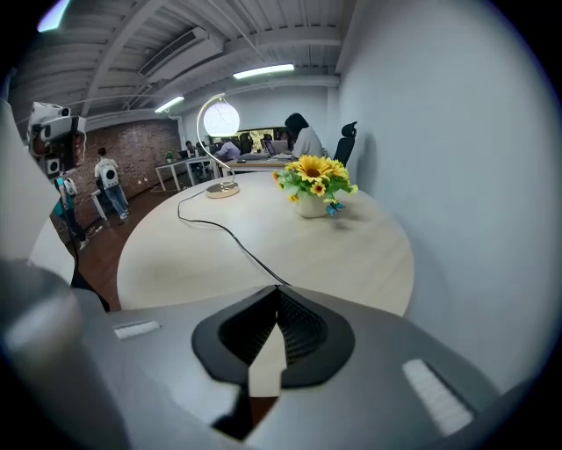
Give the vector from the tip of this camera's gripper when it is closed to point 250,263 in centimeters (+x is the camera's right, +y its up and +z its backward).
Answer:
(-5.4, -3.6, -14.9)

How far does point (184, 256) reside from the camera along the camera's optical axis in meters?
0.26

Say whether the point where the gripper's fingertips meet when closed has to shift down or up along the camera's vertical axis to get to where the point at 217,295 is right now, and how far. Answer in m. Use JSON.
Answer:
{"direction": "down", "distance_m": 0.077}

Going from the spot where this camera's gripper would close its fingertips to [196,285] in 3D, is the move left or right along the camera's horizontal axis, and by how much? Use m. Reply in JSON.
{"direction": "left", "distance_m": 0.151}

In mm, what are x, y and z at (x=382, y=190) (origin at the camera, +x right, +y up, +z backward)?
(849, 244, -930)

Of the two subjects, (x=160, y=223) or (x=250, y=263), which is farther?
(x=160, y=223)

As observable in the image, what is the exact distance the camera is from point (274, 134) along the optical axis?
3.63 metres

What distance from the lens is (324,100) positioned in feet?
9.04

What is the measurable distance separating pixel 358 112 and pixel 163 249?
7.464ft

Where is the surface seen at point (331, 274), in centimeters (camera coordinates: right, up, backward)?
(9.5, -10.4, -22.8)

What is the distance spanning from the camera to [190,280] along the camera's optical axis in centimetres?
21.2

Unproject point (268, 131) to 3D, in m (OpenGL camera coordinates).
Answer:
(-0.394, 2.716, -3.611)

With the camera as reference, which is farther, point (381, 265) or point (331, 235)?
point (331, 235)

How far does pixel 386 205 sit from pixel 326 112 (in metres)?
3.54

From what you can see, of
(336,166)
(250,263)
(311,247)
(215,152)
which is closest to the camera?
(250,263)

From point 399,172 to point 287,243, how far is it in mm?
959

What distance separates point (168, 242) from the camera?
29.5 cm

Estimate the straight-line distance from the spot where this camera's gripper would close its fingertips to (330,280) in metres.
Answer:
0.16

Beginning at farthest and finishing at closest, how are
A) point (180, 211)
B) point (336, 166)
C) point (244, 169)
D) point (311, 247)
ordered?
point (244, 169) > point (180, 211) > point (336, 166) > point (311, 247)

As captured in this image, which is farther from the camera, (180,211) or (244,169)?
(244,169)

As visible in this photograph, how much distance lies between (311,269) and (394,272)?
18.3cm

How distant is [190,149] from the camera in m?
3.01

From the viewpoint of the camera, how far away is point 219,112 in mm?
357

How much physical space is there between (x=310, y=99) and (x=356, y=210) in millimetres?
4064

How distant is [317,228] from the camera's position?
351mm

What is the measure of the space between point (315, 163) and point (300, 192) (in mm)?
88

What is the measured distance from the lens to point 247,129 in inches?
141.57
